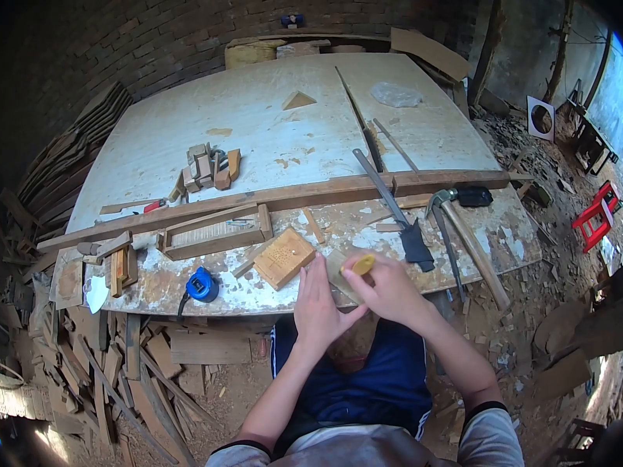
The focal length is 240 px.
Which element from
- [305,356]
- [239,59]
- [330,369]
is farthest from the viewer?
[239,59]

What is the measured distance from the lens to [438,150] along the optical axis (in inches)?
24.27

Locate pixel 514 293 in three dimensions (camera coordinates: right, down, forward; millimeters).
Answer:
(1295, 379, 1083)

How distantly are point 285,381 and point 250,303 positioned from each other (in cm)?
16.8

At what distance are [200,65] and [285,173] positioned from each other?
1.78 metres

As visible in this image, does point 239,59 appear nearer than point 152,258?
No

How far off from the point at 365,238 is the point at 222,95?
0.87 meters

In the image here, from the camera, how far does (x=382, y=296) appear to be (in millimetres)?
320

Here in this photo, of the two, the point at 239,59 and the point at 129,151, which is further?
the point at 239,59

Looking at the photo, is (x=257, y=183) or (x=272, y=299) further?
(x=257, y=183)

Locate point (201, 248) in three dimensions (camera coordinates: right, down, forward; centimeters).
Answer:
(-23.7, 3.3, 47.8)

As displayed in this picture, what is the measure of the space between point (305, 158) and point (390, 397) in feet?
2.17

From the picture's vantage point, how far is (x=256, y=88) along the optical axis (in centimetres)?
86.7

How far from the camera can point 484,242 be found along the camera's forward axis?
46.4 cm

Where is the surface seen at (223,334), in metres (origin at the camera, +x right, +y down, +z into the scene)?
(-0.433, 0.499, 1.058)

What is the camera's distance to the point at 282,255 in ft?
1.48

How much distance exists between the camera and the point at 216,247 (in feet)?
1.58

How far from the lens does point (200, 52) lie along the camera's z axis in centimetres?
138.2

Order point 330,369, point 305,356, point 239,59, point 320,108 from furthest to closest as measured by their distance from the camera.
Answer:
1. point 239,59
2. point 320,108
3. point 330,369
4. point 305,356

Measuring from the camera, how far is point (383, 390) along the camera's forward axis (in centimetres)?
49.9

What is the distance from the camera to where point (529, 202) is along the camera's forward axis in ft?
4.53

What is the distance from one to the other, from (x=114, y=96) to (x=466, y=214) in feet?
8.01

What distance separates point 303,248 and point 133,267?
0.45 meters
